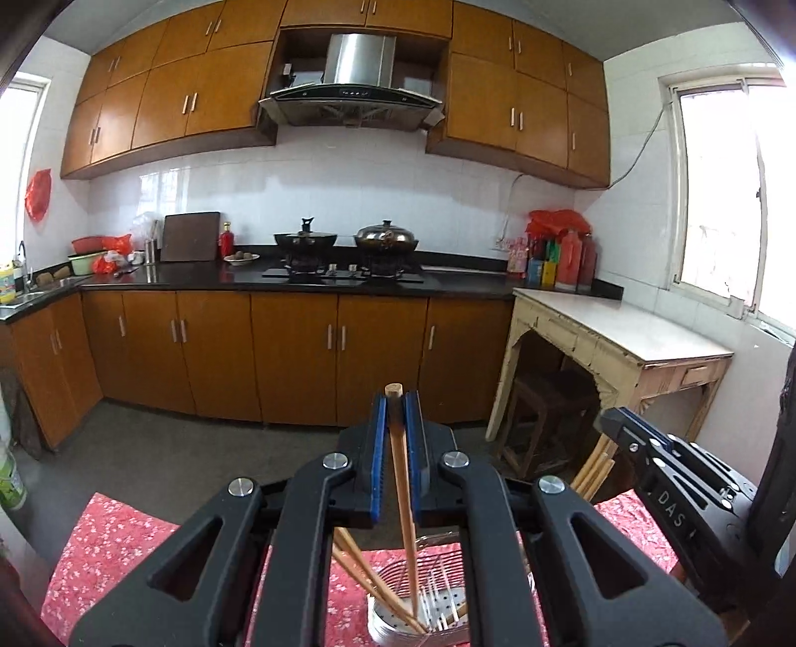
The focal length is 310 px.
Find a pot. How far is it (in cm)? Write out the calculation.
Pixel: (385, 239)
Endpoints: (354, 237), (414, 237)
Apparent size = 414 - 354 = 60 px
Real size ≈ 27.9 cm
Depth = focal length * real size / apparent size = 310 * 27.9 / 60 = 144.2 cm
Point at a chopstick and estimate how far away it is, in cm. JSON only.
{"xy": [393, 391], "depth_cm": 12.1}
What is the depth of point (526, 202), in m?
1.754
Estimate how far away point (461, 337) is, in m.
1.355
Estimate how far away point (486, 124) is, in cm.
123.1
